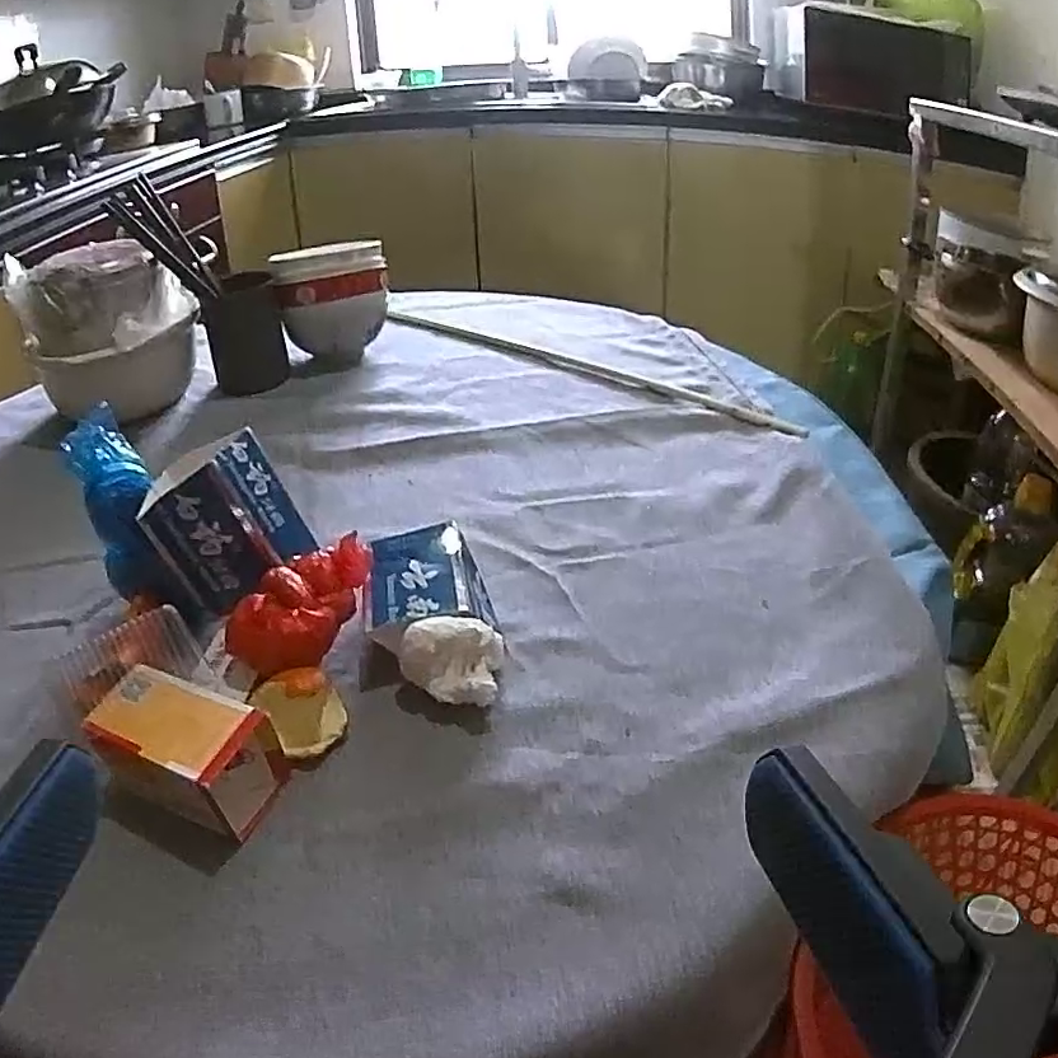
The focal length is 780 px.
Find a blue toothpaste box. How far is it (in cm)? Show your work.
Position in the image: (215, 518)
Edges: (165, 563), (278, 481)
Apparent size = sqrt((278 - 165)^2 + (563 - 481)^2) = 140 px
True size ≈ 7.8 cm
Depth = focal length * true size / apparent size = 780 * 7.8 / 140 = 43.5 cm
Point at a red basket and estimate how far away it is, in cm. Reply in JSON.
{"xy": [986, 845], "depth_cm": 34.2}
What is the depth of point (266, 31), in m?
1.944
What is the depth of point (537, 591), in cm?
46.1
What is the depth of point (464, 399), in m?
0.685
